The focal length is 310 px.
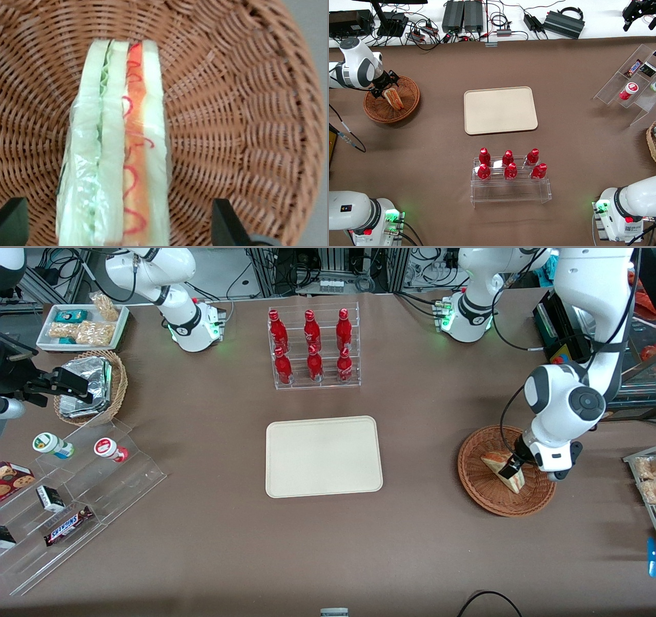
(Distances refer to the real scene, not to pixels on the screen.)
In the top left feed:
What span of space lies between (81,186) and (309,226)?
222 mm

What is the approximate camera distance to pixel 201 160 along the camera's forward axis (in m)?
0.249

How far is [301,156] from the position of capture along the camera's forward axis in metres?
0.219

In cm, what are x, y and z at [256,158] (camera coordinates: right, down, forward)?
(7.1, 2.6, 24.5)

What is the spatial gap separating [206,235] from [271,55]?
0.481ft

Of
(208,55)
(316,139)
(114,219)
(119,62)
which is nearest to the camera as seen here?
(114,219)

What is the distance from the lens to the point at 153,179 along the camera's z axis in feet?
0.493

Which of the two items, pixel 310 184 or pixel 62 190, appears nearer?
pixel 62 190

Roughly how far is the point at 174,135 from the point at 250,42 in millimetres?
87

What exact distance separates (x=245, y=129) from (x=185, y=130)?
0.158 ft

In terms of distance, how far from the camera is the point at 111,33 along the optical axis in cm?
22.8

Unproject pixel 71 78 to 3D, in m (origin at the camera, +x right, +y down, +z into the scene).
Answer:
(-0.069, -0.034, 0.231)

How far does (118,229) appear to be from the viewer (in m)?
0.133

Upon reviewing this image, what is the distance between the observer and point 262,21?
20.1 centimetres

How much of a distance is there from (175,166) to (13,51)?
15.0 cm

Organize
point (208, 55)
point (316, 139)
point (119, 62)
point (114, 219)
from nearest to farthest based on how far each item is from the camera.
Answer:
1. point (114, 219)
2. point (119, 62)
3. point (316, 139)
4. point (208, 55)

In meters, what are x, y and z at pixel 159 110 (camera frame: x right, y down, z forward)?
(-0.002, -0.007, 0.175)

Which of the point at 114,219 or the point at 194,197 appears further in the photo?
the point at 194,197

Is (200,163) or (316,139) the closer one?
(316,139)

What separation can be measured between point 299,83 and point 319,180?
0.217 feet

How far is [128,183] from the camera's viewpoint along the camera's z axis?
144 mm

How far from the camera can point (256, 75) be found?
0.744 ft

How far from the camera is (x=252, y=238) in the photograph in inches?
8.66
